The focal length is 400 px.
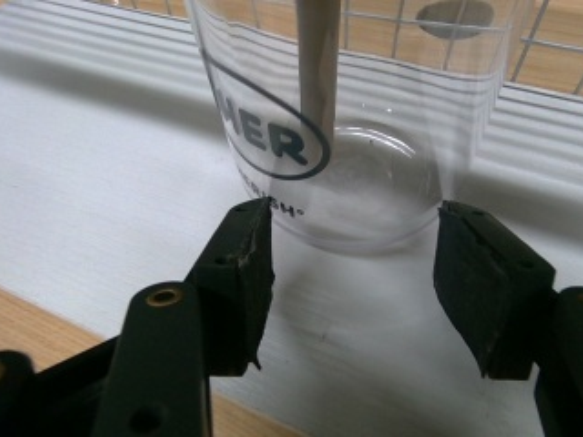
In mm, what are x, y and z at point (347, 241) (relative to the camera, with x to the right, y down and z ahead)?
(15, 6, 106)

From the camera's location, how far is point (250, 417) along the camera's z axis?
11.3 cm

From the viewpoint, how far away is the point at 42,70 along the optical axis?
199 millimetres

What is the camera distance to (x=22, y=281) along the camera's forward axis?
131 millimetres

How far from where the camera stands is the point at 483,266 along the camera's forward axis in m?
0.07

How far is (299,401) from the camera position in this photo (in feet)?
0.33

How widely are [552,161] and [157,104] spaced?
0.16 meters

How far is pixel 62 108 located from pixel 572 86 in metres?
0.24

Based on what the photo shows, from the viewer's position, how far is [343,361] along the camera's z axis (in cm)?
10.4

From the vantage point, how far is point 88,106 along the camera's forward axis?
17.9 centimetres

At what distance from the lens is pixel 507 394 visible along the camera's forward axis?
9.3cm

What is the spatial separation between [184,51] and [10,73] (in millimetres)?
85

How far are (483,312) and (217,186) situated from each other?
0.324ft

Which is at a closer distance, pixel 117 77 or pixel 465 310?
pixel 465 310

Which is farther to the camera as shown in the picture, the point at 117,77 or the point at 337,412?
the point at 117,77

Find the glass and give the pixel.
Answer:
[356,119]

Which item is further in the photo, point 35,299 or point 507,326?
point 35,299

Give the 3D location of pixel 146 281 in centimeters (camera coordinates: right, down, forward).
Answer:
(-4.4, 1.9, 12.5)
